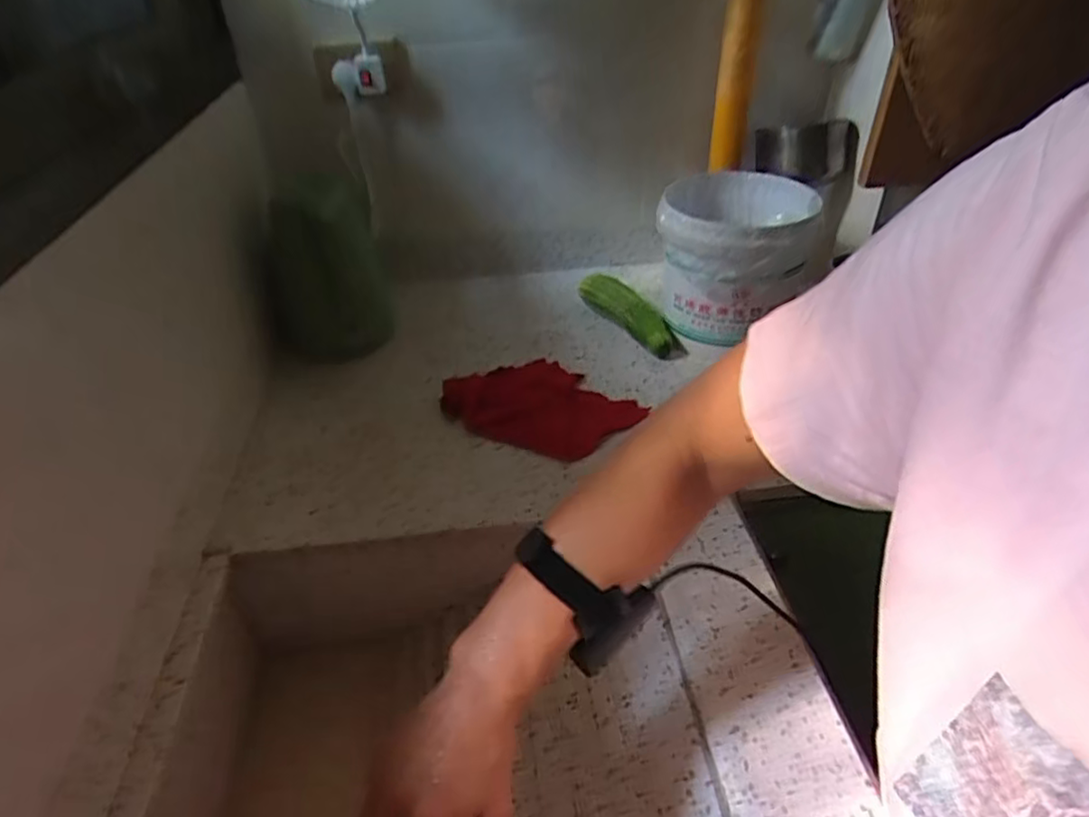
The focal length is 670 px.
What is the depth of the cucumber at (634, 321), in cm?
100.1
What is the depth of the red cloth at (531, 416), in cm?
85.8
